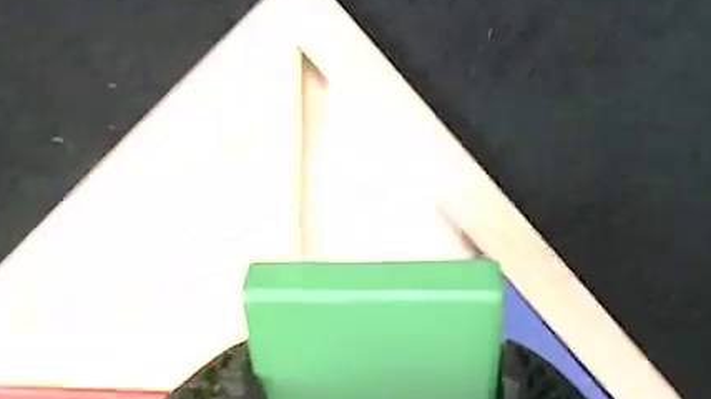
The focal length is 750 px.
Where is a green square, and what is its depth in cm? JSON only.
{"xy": [369, 349], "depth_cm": 11.9}
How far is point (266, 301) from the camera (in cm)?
11.6
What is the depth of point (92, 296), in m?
0.160
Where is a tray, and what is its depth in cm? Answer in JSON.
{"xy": [549, 296], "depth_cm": 16.3}
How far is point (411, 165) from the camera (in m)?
0.156
